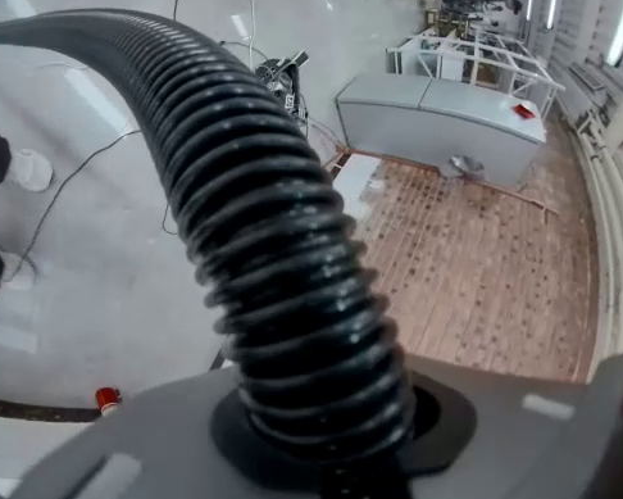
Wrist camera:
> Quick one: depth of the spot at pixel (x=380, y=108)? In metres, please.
1.19 meters
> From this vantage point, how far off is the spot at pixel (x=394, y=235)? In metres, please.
1.29 meters
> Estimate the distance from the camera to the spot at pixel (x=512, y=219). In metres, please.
0.99 meters
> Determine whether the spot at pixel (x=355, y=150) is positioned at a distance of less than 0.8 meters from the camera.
No
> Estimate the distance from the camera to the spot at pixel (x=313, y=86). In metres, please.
1.10 meters
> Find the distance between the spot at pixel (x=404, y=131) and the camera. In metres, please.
1.23 meters
